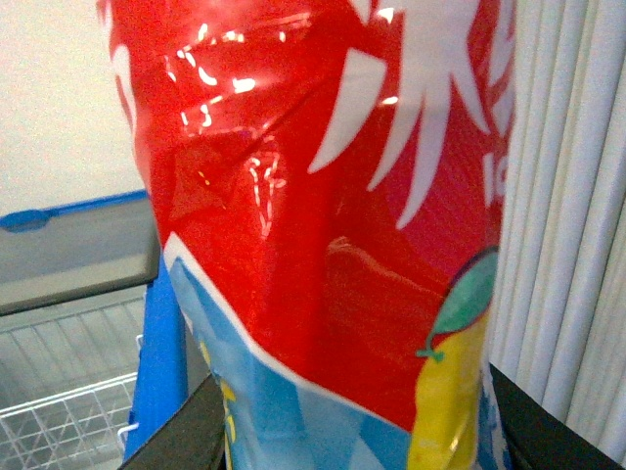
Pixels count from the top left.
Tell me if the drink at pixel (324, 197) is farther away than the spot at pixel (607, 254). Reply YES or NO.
NO

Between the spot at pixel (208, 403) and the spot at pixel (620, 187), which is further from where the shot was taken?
the spot at pixel (620, 187)

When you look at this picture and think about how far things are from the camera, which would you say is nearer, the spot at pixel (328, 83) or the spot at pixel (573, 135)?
the spot at pixel (328, 83)

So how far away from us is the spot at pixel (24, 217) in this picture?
72.6 cm

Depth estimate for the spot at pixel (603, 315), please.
41.3 cm

